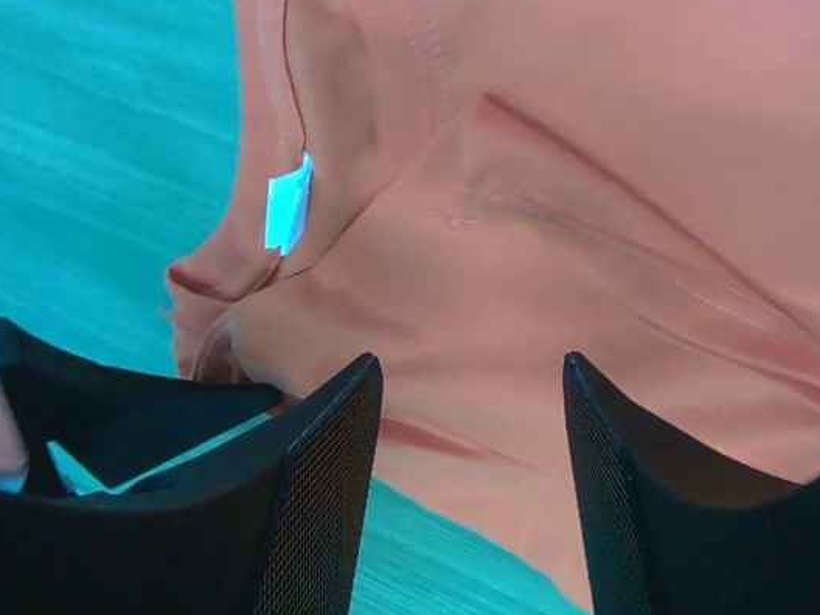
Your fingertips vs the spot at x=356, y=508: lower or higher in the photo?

Higher.

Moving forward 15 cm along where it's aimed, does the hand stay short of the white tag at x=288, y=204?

No.

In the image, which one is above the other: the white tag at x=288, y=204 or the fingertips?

The white tag at x=288, y=204.

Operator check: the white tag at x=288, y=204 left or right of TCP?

Left.

